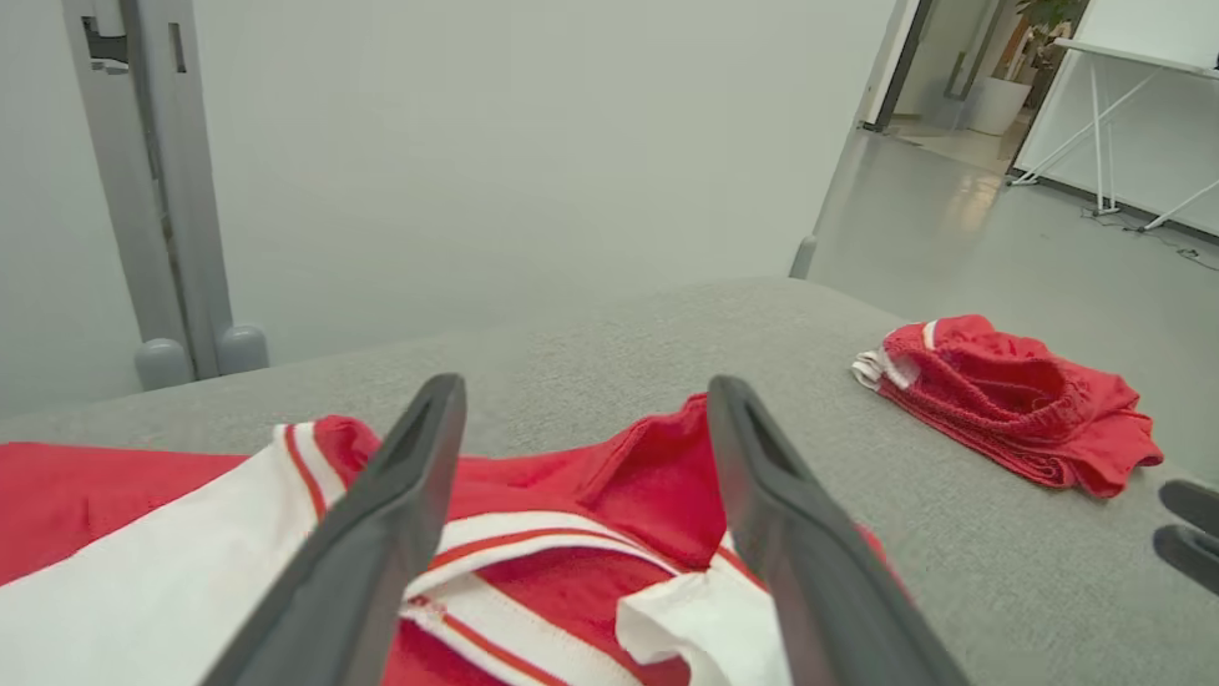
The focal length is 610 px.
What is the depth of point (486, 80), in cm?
59.1
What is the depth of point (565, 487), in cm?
23.2
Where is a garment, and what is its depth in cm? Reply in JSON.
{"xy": [1041, 410], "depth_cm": 34.4}
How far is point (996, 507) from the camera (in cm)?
32.7
